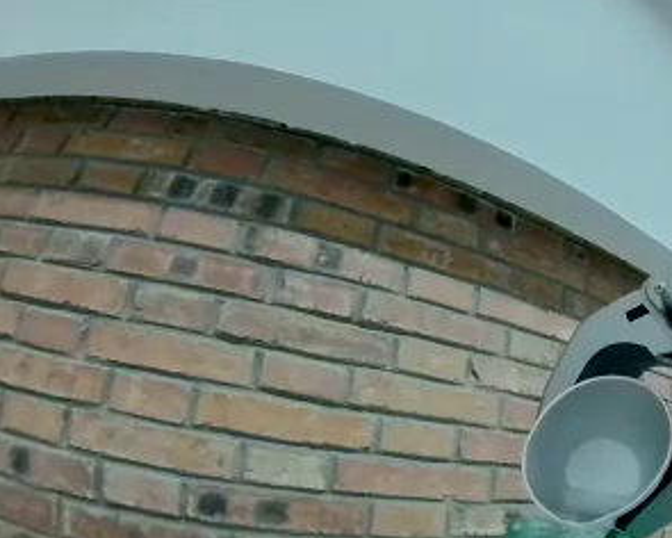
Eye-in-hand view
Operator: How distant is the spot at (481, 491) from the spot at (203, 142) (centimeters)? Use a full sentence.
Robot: The spot at (481, 491) lies at a distance from the spot at (203, 142) of about 68.9 centimeters.
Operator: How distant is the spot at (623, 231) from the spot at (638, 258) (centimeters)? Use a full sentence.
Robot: The spot at (623, 231) lies at a distance from the spot at (638, 258) of about 10.4 centimeters.
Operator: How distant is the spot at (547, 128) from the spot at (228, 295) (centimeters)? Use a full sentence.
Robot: The spot at (547, 128) lies at a distance from the spot at (228, 295) of about 53.7 centimeters.
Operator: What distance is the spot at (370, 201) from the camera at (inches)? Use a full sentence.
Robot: Relative to the camera, the spot at (370, 201) sits at a depth of 22.5 inches.
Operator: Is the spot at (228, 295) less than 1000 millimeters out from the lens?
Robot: yes
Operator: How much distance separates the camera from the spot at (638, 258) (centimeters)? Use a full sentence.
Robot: The distance from the camera to the spot at (638, 258) is 52.0 centimeters.
